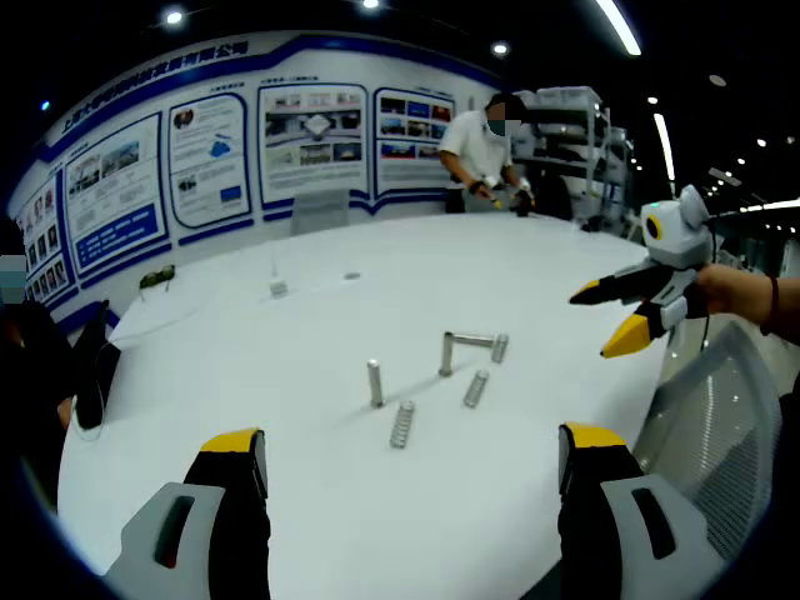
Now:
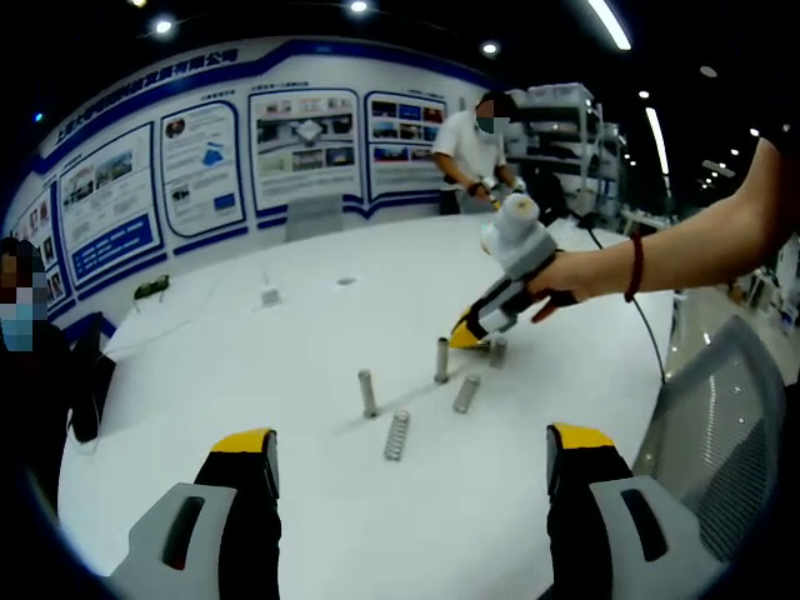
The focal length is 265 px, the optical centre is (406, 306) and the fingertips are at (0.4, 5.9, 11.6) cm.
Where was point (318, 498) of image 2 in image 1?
[322, 484]
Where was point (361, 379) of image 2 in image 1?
[370, 369]
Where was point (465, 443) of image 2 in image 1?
[471, 434]
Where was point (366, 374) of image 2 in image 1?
[375, 365]
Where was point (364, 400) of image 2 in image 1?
[371, 390]
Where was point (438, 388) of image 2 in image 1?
[441, 380]
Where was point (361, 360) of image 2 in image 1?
[367, 352]
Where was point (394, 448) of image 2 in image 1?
[400, 436]
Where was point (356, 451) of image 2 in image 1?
[361, 440]
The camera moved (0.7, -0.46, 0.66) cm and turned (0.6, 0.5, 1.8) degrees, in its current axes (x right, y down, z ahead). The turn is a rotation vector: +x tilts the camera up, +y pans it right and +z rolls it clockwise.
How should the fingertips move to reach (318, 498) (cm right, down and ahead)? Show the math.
Same point in image 1: (322, 484)
Lens distortion: too large to triangulate
Depth ≈ 17.2 cm
Right of the camera ≈ -7.5 cm
Down from the camera ≈ 16.2 cm
From the fingertips = (right, down, depth) − fingertips = (-7.5, 16.2, 17.2) − (0.4, 5.9, 11.6) = (-7.9, 10.3, 5.6) cm
Would closing now pinch that exact spot? no
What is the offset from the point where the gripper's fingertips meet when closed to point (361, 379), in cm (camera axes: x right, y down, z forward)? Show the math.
Same point in image 1: (370, 369)
Lens distortion: small
Corrected for the turn = (370, 369) rotated by (-0.6, -0.5, -1.8) degrees = (370, 373)
Shift in x = 370 − 361 = 9 px, too small to triangulate
Depth ≈ 23.3 cm
Right of the camera ≈ -4.1 cm
Down from the camera ≈ 6.6 cm
From the fingertips = (right, down, depth) − fingertips = (-4.1, 6.6, 23.3) − (0.4, 5.9, 11.6) = (-4.5, 0.7, 11.7) cm
Would closing now pinch that exact spot? no
